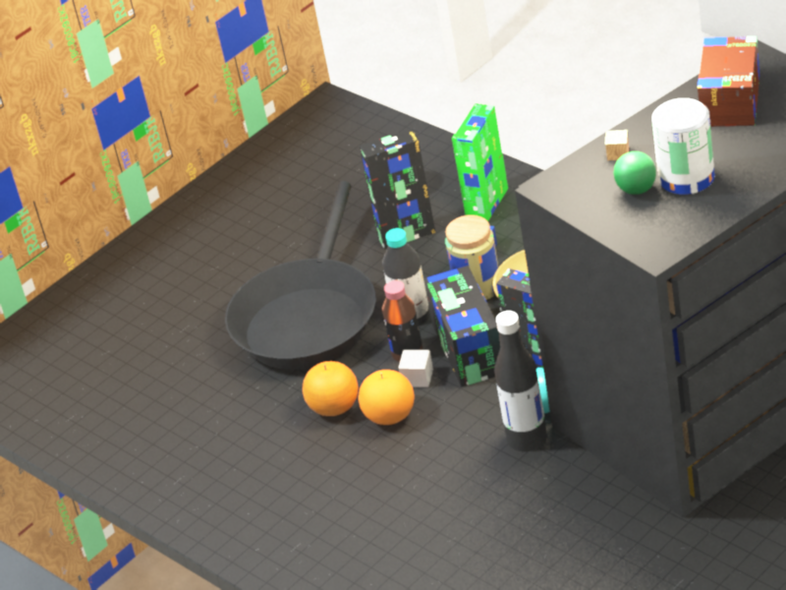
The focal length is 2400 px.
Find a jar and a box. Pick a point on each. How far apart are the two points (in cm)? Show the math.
Jar: pixel (473, 250), depth ≈ 370.1 cm
Box: pixel (398, 186), depth ≈ 384.4 cm
Offset across the image ≈ 15.5 cm
Depth offset = 384.4 - 370.1 = 14.3 cm
Straight-line distance = √(offset across the image² + depth offset²) = √(15.5² + 14.3²) = 21.1 cm
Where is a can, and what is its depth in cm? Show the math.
Location: (683, 147)
Edges: (678, 99), (689, 193)
Size in the image = √((689 - 678)² + (193 - 99)²) = 95 px
True size ≈ 12.5 cm
Depth = focal length × true size / size in the image = 2400 × 12.5 / 95 = 315.8 cm
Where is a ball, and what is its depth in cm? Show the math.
Location: (635, 173)
Edges: (616, 163), (653, 182)
Size in the image = √((653 - 616)² + (182 - 163)²) = 42 px
True size ≈ 5.6 cm
Depth = focal length × true size / size in the image = 2400 × 5.6 / 42 = 320.0 cm
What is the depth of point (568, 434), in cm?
349.9
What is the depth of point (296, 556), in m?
3.404
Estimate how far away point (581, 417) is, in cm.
343.8
